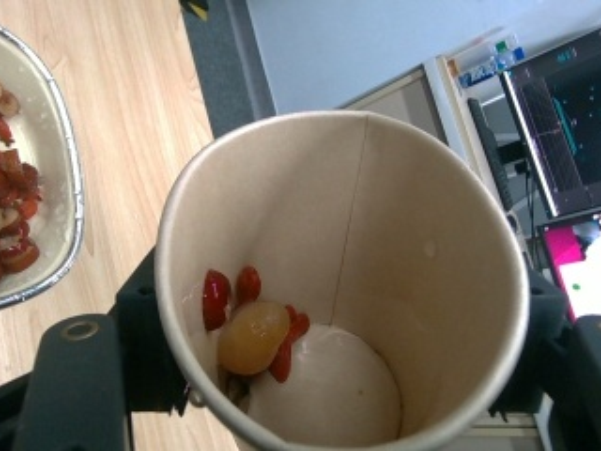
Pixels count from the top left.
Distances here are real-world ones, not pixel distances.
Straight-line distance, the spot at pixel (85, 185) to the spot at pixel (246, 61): 1.527 meters.
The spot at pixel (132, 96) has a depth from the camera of 0.418 meters.
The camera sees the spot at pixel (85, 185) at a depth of 0.348 meters.
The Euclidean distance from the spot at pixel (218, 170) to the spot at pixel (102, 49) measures 0.397 meters.
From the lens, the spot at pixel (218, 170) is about 0.089 meters away.
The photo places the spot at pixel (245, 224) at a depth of 0.110 meters.
